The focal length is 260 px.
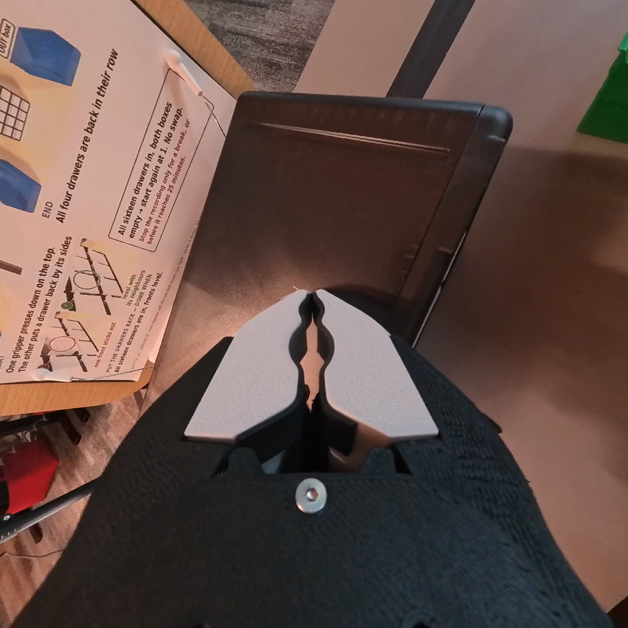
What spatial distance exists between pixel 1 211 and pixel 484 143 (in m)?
0.271

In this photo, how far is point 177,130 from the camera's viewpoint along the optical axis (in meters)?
0.197

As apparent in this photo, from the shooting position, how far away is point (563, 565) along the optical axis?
0.145ft

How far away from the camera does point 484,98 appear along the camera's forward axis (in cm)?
30.1

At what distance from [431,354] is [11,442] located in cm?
309.7

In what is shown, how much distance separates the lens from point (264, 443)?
67mm

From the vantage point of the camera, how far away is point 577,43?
269 millimetres

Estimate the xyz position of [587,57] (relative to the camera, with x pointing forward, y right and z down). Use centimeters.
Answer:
(26.5, 27.5, -25.9)

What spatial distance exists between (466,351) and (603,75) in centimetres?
30.2

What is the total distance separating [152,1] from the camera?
0.521 ft

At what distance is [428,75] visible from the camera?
1.069ft

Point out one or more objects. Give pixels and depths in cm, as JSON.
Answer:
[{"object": "printed instruction sheet", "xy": [85, 170], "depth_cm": 17.6}, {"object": "wooden table", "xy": [67, 394], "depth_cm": 24.9}, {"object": "black cabinet", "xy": [340, 204], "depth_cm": 14.3}]

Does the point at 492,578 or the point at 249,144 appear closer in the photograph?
the point at 492,578

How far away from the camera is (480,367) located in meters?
0.297

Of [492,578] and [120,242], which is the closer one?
[492,578]

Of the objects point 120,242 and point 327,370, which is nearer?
point 327,370

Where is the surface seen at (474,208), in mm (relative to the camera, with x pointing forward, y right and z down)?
(118, 72, -47)

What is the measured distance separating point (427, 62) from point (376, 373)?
0.430 m
